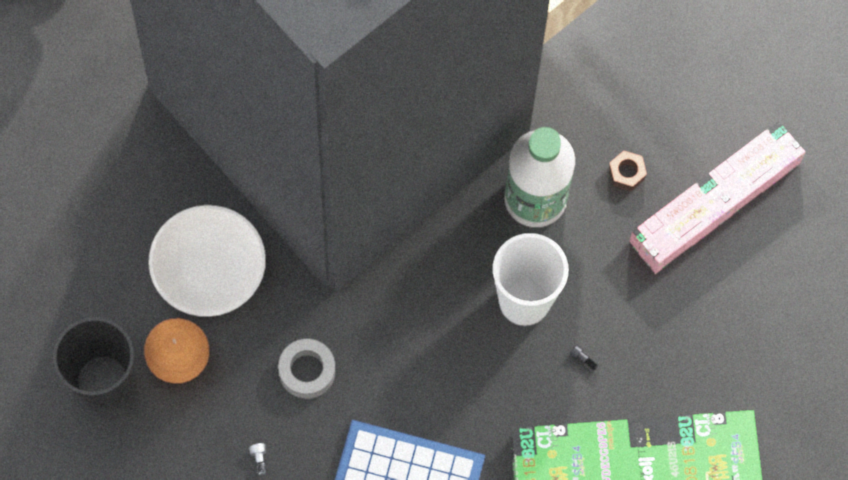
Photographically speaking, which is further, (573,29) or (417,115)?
(573,29)

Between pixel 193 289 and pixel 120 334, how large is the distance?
12.0cm

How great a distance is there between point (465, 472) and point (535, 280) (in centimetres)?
20.4

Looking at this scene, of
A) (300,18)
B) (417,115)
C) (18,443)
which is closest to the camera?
(300,18)

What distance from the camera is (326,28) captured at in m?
2.064

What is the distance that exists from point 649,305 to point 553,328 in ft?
0.315

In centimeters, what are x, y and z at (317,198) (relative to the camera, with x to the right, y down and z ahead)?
(-9.3, -3.6, 237.1)

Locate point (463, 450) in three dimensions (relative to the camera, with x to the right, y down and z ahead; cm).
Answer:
(3.7, 19.9, 255.3)

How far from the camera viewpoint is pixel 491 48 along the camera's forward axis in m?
2.334

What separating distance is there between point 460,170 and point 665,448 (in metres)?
0.328

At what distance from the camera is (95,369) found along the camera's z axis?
101.59 inches

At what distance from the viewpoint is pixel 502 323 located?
2606 millimetres

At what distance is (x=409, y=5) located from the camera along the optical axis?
2080 millimetres

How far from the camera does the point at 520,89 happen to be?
2.510 meters

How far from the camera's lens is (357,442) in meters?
2.549

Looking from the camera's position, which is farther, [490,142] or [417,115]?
[490,142]

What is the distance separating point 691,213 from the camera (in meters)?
2.607
